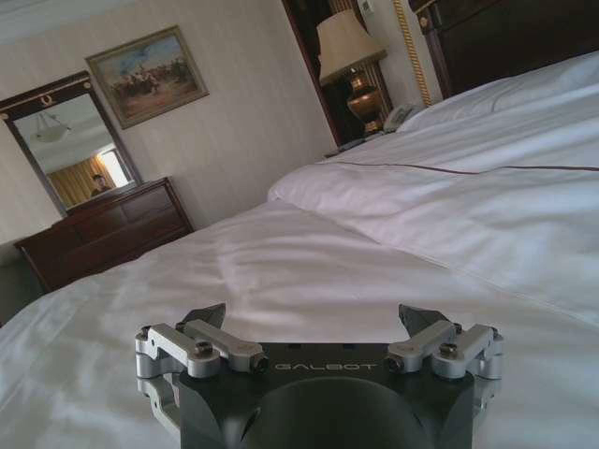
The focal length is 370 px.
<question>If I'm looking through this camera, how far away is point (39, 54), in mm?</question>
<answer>2871 millimetres.</answer>
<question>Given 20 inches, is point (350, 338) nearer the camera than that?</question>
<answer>Yes.</answer>
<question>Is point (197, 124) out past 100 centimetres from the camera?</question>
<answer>Yes.</answer>
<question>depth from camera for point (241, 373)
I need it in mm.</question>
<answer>120 millimetres.</answer>
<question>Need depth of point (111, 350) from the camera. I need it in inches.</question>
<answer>23.9 inches.</answer>
